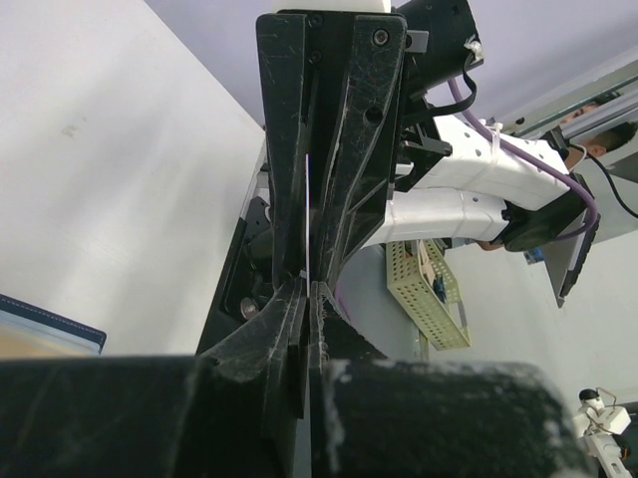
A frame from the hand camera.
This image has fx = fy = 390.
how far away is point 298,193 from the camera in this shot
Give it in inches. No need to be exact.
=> 7 in.
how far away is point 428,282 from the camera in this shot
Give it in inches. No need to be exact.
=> 34 in.
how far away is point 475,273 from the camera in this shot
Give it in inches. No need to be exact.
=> 105 in.
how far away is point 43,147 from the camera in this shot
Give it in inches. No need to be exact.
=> 13 in.
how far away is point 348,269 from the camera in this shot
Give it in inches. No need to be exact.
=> 28 in.
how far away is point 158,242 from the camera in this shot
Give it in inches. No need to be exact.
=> 16 in.
